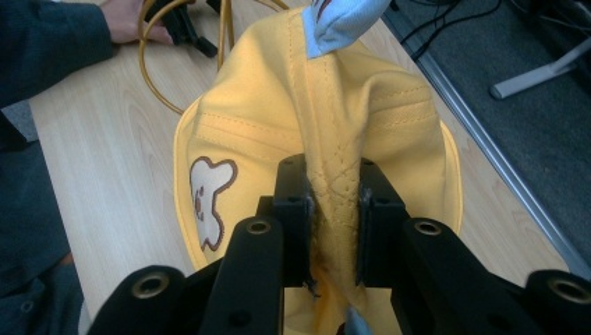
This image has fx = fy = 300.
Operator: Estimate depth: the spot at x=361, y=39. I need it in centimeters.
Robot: 55.5 centimeters.
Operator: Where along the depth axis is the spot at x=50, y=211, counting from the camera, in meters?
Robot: 0.414 meters.
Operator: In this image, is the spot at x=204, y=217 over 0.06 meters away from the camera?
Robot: Yes.
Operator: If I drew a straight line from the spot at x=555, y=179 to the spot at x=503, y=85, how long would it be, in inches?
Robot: 17.5 inches.
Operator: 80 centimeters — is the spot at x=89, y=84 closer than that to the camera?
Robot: Yes.
